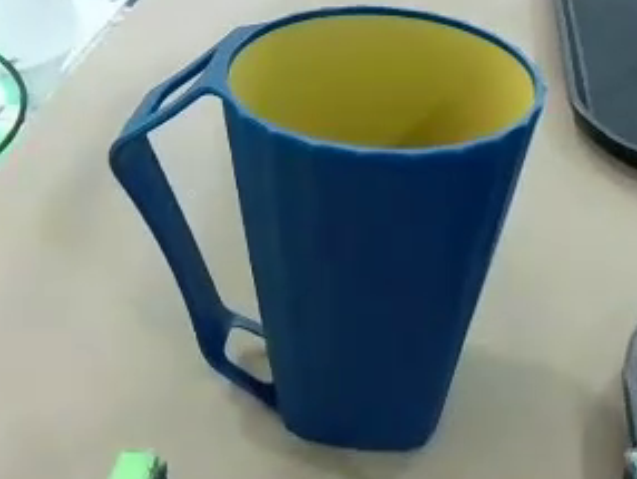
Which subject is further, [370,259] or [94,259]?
[94,259]

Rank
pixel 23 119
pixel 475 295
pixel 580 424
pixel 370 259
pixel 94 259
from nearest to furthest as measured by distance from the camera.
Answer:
pixel 370 259, pixel 475 295, pixel 580 424, pixel 94 259, pixel 23 119

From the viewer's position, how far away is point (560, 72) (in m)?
0.439

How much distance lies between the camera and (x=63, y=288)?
30.2 centimetres

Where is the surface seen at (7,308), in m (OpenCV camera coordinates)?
(-0.120, 0.026, 0.294)

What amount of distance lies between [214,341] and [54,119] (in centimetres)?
20.2

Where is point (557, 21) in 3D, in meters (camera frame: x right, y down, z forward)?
(0.153, -0.142, 0.491)

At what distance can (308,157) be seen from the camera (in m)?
0.166

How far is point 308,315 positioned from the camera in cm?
20.3

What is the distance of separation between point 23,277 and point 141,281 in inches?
1.93

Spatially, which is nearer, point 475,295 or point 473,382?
point 475,295

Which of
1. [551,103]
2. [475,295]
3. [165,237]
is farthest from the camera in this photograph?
[551,103]

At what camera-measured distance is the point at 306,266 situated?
0.618 ft

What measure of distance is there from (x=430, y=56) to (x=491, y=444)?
4.78 inches

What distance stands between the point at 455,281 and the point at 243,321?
0.104 m

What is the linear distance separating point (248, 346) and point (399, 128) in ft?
0.318

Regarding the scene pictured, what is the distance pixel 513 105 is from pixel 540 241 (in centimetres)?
13.9

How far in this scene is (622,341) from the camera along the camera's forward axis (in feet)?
0.919

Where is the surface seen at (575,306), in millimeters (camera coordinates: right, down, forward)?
(97, 26, 295)

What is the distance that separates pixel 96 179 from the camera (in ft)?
1.174

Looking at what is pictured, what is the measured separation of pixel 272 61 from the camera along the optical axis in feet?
0.679

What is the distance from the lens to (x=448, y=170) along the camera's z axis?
16.4 cm

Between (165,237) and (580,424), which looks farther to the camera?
(580,424)
